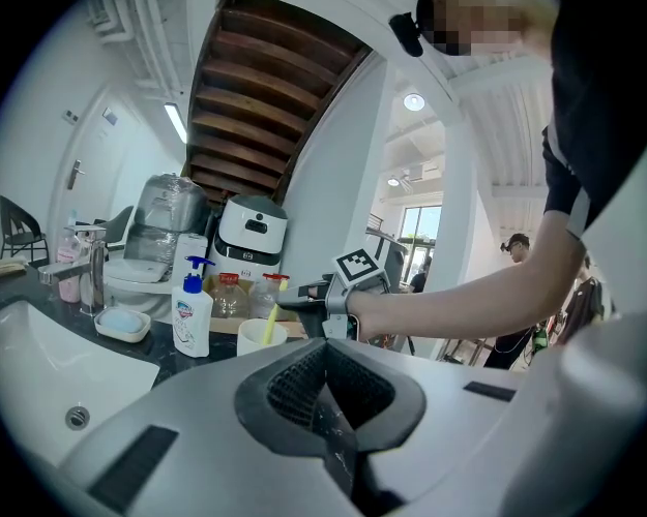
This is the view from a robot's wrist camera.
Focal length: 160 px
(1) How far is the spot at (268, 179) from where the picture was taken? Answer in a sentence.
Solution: The camera is separated from the spot at (268, 179) by 186.4 cm.
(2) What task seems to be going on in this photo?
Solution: Handling or tidying items by a sink
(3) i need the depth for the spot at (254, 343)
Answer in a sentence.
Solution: The spot at (254, 343) lies at roughly 20.6 cm from the camera.
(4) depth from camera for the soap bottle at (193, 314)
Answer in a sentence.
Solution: The soap bottle at (193, 314) is at a depth of 19.2 cm.
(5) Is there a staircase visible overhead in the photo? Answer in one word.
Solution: Yes
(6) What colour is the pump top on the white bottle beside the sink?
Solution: Blue
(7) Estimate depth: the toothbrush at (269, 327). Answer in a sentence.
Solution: The toothbrush at (269, 327) appears at a camera distance of 24.9 cm.
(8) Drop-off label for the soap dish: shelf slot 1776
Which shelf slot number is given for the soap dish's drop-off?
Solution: The soap dish should go in shelf slot 1776.
